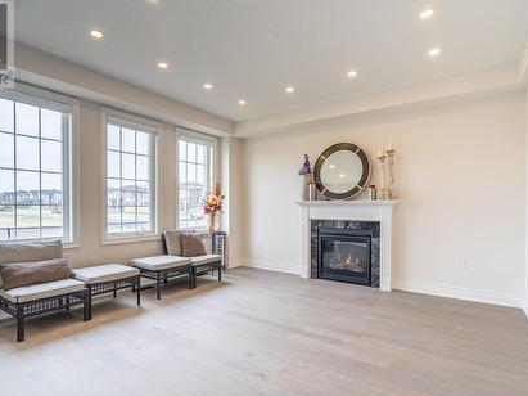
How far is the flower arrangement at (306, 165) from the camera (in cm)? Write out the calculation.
Endpoints: (304, 154), (304, 174)
Actual size ≈ 39.3 cm
Apparent size = 174 − 154 = 20 px
Focal length ≈ 300 px
Distance = focal length × actual size ÷ apparent size = 300 × 39.3 ÷ 20 = 589.5 cm
